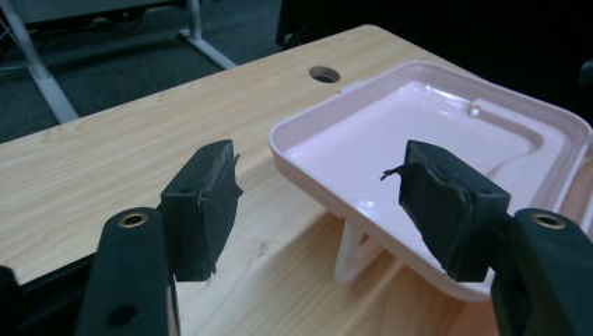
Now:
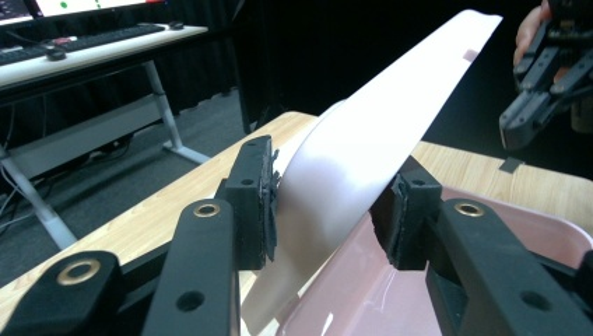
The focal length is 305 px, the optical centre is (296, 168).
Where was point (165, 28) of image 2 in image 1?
out of view
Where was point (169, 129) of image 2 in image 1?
[191, 15]
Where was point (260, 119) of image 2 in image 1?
[297, 33]
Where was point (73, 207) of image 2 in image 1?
[70, 73]
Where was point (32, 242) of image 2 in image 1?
[22, 98]
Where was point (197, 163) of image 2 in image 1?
[215, 63]
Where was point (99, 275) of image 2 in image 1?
on the gripper
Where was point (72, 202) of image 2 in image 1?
[69, 66]
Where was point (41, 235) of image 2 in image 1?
[32, 94]
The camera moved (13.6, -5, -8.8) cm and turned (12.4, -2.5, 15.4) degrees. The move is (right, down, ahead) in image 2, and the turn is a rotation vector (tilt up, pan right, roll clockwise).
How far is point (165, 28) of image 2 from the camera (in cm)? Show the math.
In image 1: out of view, so can't triangulate
Depth ≈ 145.5 cm
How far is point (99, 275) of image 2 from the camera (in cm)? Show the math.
In image 1: it moves with the camera, so can't triangulate
Depth ≈ 5.6 cm
